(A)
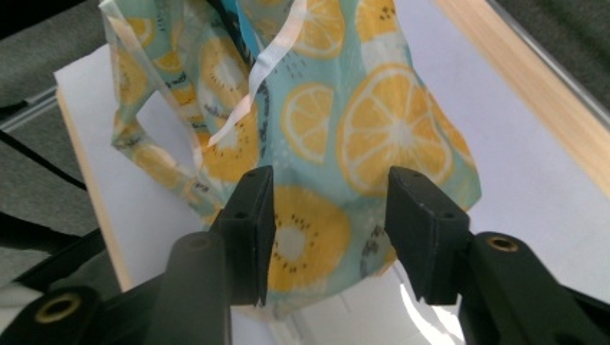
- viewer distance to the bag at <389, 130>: 116 millimeters
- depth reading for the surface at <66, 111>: 426 millimeters
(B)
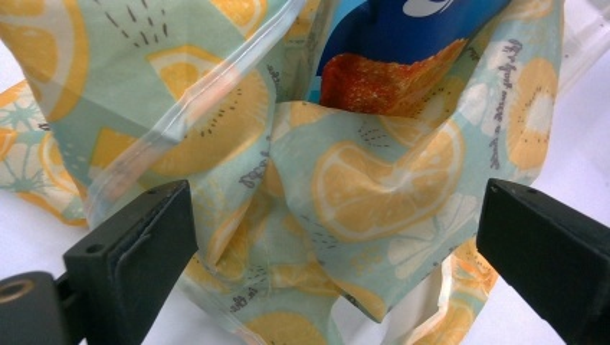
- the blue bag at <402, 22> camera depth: 102 millimeters
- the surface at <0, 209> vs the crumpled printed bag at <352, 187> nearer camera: the crumpled printed bag at <352, 187>
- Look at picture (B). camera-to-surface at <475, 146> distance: 100 millimeters
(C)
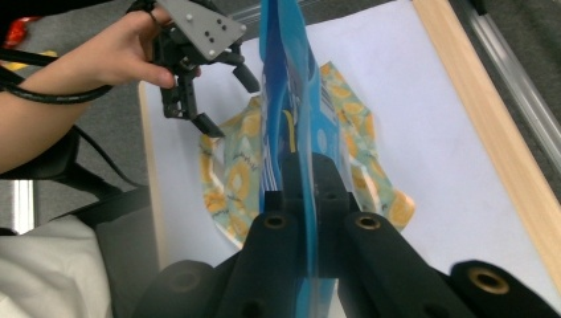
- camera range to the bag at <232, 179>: 355 millimeters
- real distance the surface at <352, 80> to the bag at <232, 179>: 267 millimeters
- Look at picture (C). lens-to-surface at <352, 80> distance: 477 millimeters
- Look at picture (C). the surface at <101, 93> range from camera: 358 millimeters
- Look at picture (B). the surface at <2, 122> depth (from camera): 145 millimeters
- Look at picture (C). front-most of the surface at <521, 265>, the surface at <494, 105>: the surface at <521, 265>
